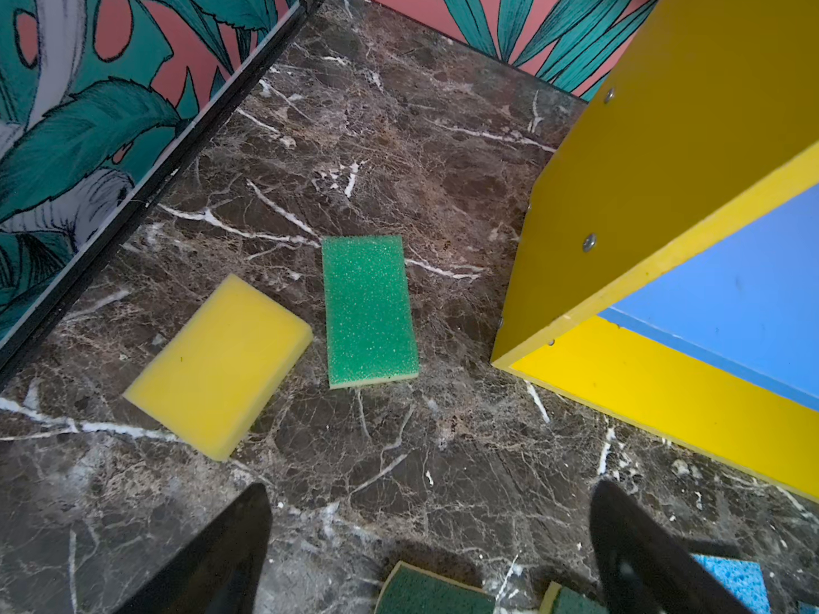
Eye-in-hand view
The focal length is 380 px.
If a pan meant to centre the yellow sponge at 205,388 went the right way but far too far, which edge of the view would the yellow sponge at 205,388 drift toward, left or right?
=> Right.
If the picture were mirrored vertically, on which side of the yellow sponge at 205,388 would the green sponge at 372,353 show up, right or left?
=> Right.
